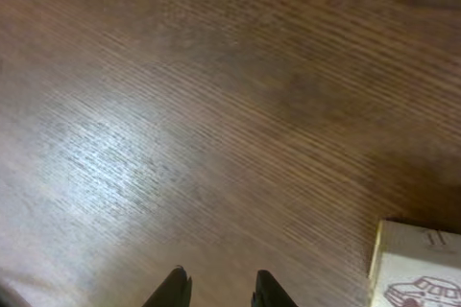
- Does the block seen at x=434, y=272 appear somewhere other than right of the photo's centre?
- no
- Turning the photo upside down by flipping it top to bottom, on which side would the car drawing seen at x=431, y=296 appear, left or right?
- right
